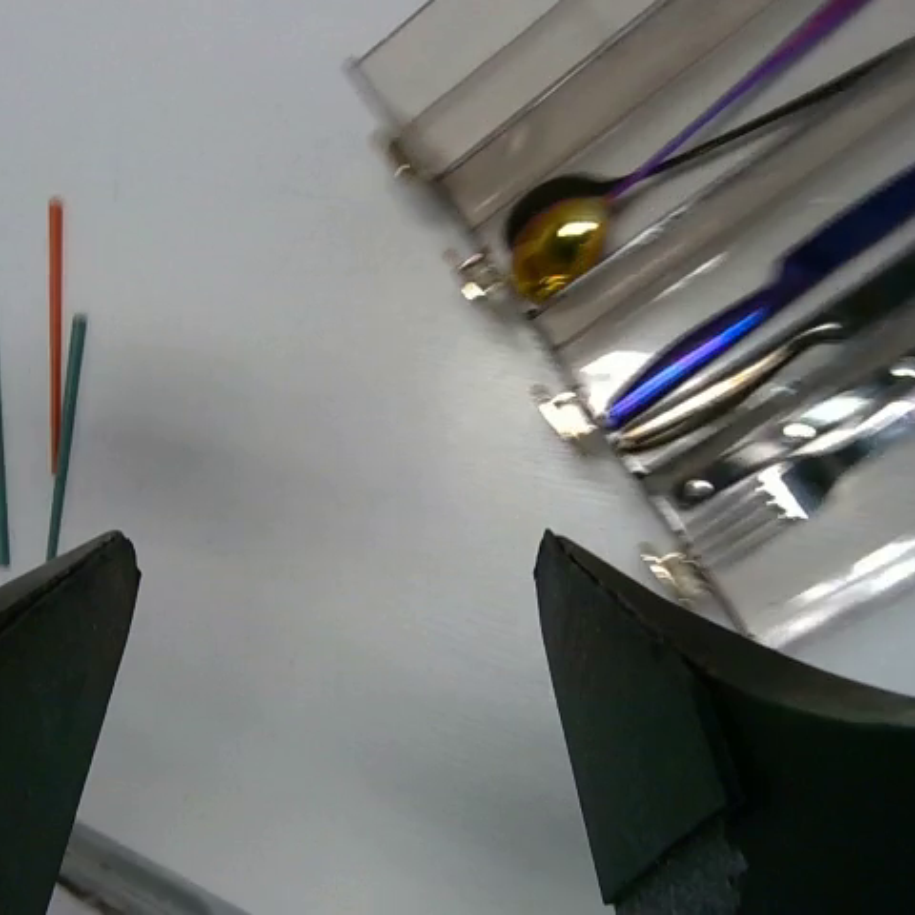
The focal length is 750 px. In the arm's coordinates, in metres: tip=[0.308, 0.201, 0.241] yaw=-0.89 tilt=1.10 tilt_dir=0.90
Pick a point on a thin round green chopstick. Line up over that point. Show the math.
Thin round green chopstick: pixel (81, 319)
Where the gripper would land: (542, 576)
Gap right in the image ~ -0.292 m
Gap up in the image ~ 0.166 m
Image right, in the arm's axes = (cos(yaw), sin(yaw)) = (cos(-0.89), sin(-0.89)) = (0.629, -0.777)
Image up, in the arm's axes = (-sin(yaw), cos(yaw)) = (0.777, 0.629)
Move = gap right * image right + gap up * image up = -0.292 * (0.629, -0.777) + 0.166 * (0.777, 0.629) = (-0.055, 0.331) m
Target = tip + move = (0.308, 0.201) + (-0.055, 0.331) = (0.253, 0.532) m
Distance to move = sqrt((-0.055)**2 + 0.331**2) = 0.336 m
Lined up to begin with (within 0.02 m)? 0.336 >= 0.02, so no
